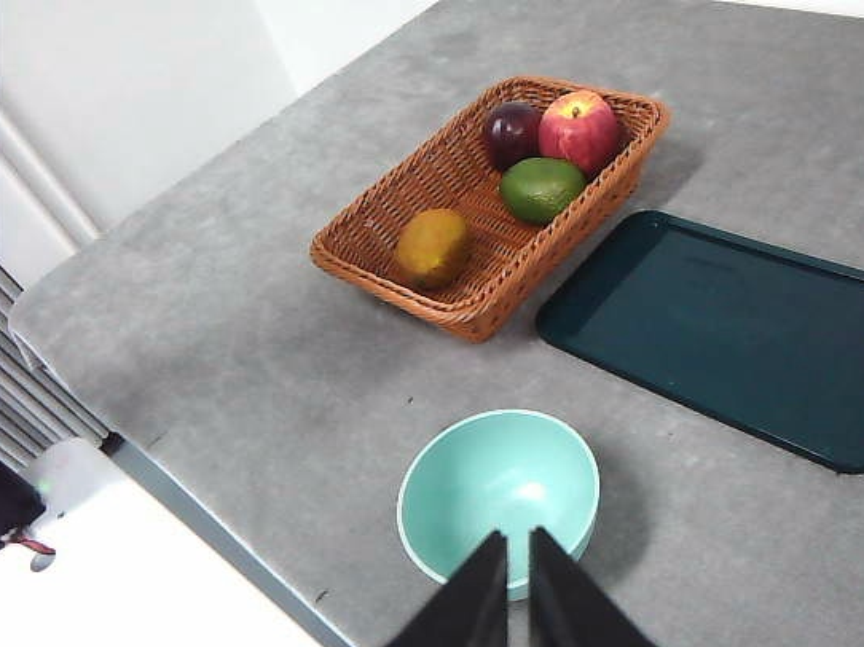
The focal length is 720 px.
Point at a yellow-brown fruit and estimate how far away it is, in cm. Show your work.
Pixel: (434, 246)
Opposite edges: (432, 211), (432, 287)
Size in pixels = 287 - 211 = 76 px
Actual size ≈ 6.3 cm
Distance from the camera = focal length · actual size / size in pixels = 720 · 6.3 / 76 = 59.7 cm
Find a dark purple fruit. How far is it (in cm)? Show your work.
Pixel: (509, 131)
Opposite edges: (485, 136), (536, 136)
Size in pixels = 536 - 485 = 51 px
Actual size ≈ 4.7 cm
Distance from the camera = focal length · actual size / size in pixels = 720 · 4.7 / 51 = 66.4 cm
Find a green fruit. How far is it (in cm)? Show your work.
Pixel: (542, 188)
Opposite edges: (510, 212), (567, 161)
Size in pixels = √((567 - 510)² + (212 - 161)²) = 76 px
Actual size ≈ 6.3 cm
Distance from the camera = focal length · actual size / size in pixels = 720 · 6.3 / 76 = 59.7 cm
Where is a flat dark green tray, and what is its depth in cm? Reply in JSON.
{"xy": [756, 335], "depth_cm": 51.1}
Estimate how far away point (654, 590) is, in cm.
41.5
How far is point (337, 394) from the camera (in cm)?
56.8
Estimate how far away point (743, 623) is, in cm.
39.2
